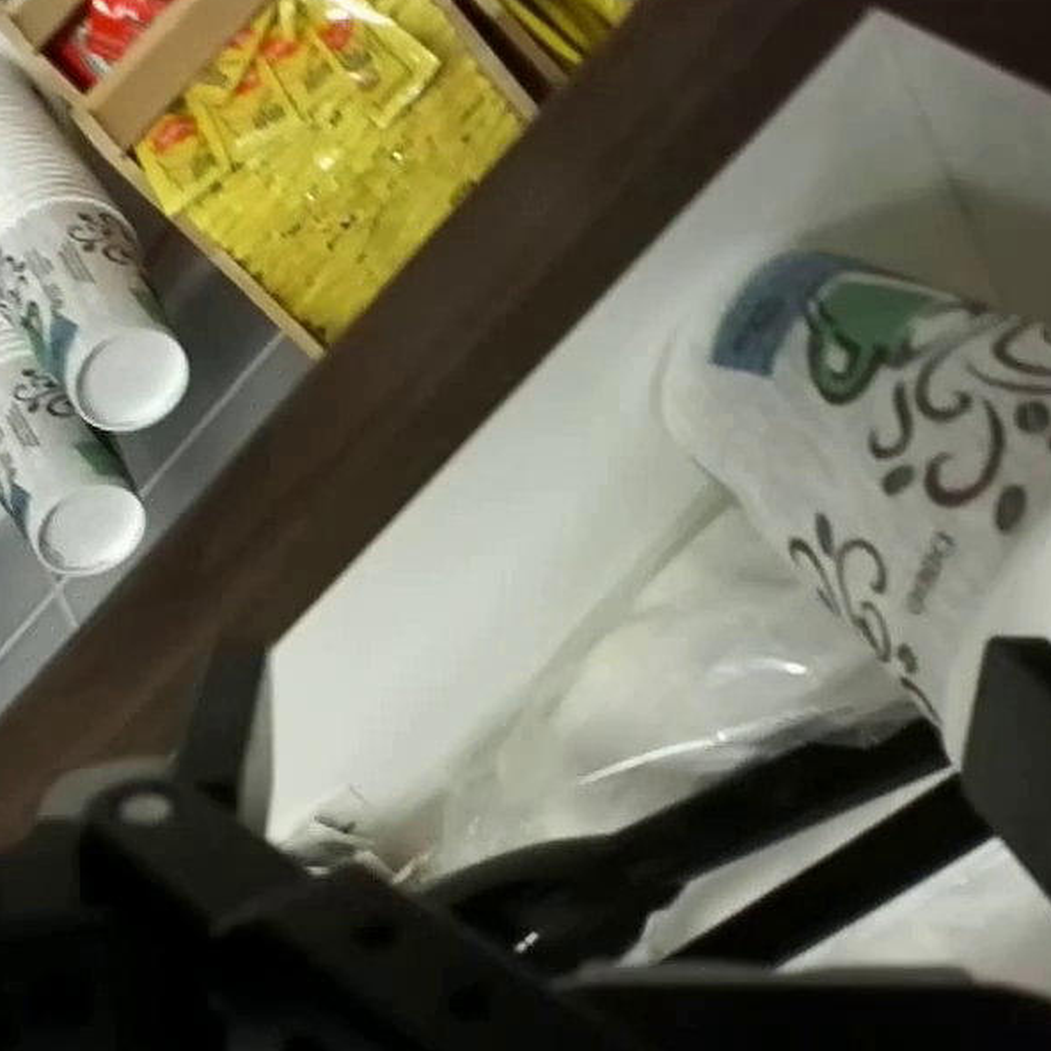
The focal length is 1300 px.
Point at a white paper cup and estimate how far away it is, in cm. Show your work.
Pixel: (68, 286)
Endpoints: (24, 216), (173, 408)
Span in pixels = sqrt((173 - 24)^2 + (408 - 216)^2) = 243 px
True span ≈ 13.0 cm
Depth = focal length * true span / span in pixels = 1300 * 13.0 / 243 = 69.5 cm
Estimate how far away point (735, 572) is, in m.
0.33
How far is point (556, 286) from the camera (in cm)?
30.2
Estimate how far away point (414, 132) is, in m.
0.62
